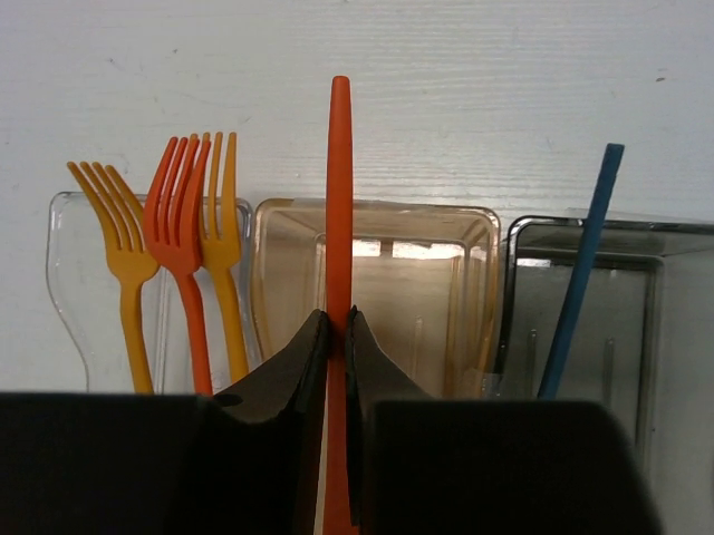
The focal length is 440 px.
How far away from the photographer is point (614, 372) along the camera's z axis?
0.616 feet

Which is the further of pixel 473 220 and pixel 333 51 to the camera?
pixel 333 51

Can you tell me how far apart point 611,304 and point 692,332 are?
0.111 ft

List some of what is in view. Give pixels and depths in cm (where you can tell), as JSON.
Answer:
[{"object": "red-orange fork", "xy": [179, 223], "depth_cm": 14.9}, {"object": "dark smoky plastic bin", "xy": [630, 334], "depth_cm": 18.7}, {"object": "yellow-orange fork", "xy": [119, 252], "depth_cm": 16.5}, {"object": "tan translucent plastic bin", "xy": [424, 302], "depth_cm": 20.1}, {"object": "clear plastic bin", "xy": [78, 324]}]

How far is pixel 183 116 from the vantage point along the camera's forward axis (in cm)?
22.2

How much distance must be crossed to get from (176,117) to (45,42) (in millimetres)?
91

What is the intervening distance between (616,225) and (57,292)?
0.26 meters

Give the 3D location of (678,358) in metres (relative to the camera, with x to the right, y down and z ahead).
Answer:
(0.137, 0.036, 0.184)

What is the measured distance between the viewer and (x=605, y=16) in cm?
19.2

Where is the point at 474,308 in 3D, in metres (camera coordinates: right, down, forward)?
(0.052, 0.015, 0.194)

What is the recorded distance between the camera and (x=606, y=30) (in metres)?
0.19

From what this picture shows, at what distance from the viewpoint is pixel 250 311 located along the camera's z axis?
15.2 cm

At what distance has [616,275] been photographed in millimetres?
188

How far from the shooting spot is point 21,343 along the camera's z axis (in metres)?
0.23

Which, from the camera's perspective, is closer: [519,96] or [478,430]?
[478,430]

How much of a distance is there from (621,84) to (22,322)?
1.053 feet

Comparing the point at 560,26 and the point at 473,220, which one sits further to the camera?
the point at 560,26

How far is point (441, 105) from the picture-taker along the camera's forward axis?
20.2 cm
